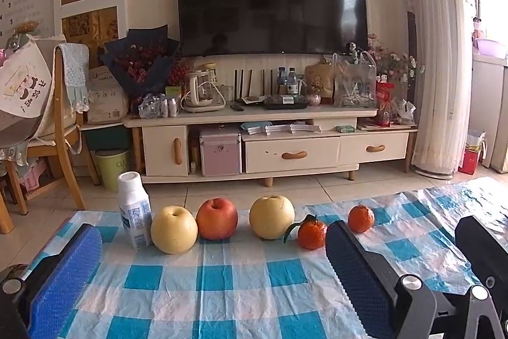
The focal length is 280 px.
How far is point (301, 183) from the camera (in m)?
1.600
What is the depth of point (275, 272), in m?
0.399
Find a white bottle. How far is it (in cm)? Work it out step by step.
Pixel: (134, 210)
Edges: (119, 212), (151, 207)
Apparent span = sqrt((151 - 119)^2 + (212 - 207)^2) = 32 px
Real span: about 5.5 cm
Distance = focal length * real span / apparent span = 280 * 5.5 / 32 = 48.1 cm
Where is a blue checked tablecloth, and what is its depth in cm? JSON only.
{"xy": [213, 336], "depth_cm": 29.2}
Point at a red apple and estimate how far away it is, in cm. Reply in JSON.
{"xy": [217, 219], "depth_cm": 47.0}
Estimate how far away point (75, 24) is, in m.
1.559
